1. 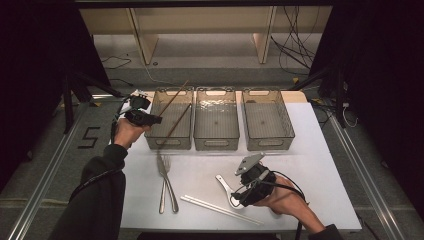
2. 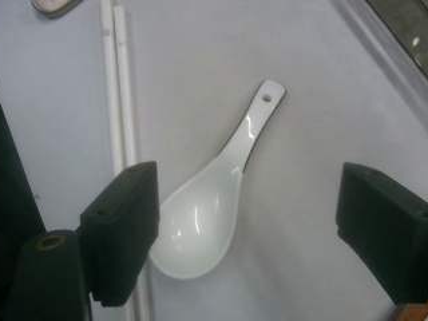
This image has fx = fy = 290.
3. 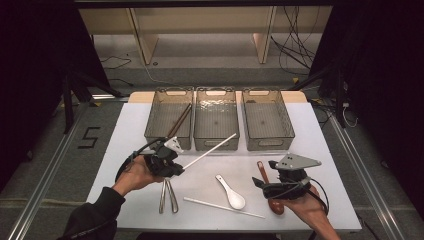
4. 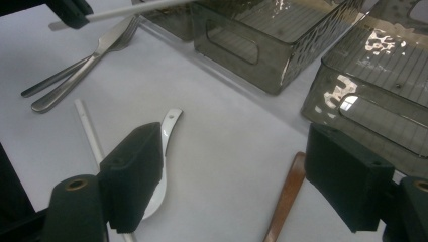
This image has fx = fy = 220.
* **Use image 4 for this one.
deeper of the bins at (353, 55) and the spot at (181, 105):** The bins at (353, 55).
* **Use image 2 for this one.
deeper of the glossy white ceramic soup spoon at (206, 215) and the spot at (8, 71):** The spot at (8, 71).
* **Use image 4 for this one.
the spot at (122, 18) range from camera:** 39.4 cm.
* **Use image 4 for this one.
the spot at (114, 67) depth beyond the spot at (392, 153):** 11.0 cm.
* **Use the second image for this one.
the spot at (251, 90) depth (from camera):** 19.4 cm.
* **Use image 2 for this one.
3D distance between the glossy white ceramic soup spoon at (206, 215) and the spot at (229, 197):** 1.7 cm.
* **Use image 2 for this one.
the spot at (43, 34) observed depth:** 20.2 cm.
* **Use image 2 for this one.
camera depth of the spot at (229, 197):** 16.3 cm.
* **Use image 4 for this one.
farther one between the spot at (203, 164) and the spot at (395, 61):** The spot at (395, 61).
